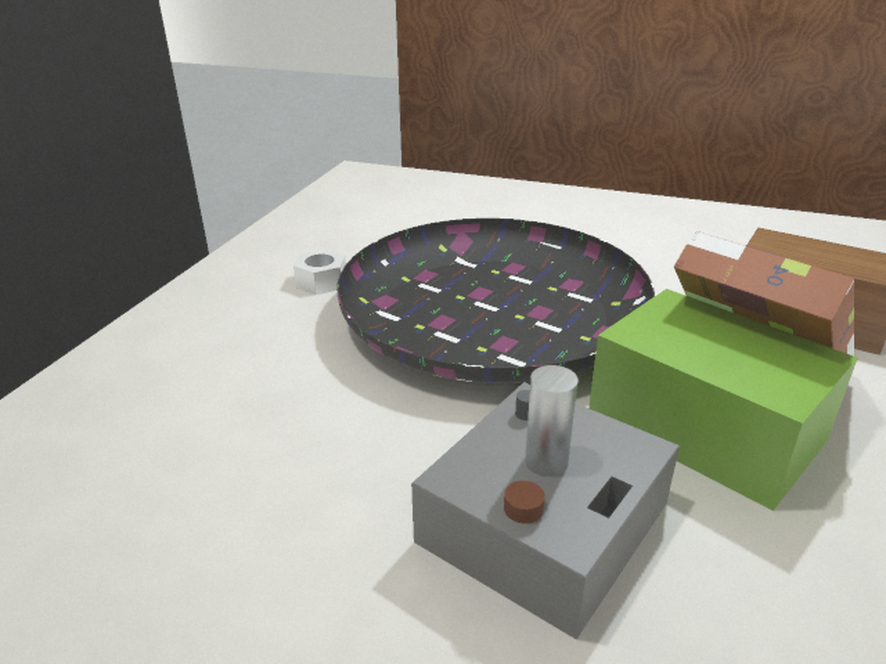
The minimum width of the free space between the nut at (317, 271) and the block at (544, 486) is 228 mm.
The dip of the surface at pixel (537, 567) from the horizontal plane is 90 degrees.
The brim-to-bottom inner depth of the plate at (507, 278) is 28 mm.
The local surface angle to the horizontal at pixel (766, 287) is 41 degrees.
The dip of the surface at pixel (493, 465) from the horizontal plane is 0 degrees.
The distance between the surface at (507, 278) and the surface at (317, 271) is 156 mm.
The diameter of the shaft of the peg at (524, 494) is 18 mm.
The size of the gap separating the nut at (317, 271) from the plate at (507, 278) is 14 mm.
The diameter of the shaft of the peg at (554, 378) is 21 mm.
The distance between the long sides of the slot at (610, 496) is 11 mm.
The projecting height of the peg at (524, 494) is 9 mm.
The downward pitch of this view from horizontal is 32 degrees.
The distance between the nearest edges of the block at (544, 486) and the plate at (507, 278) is 27 mm.
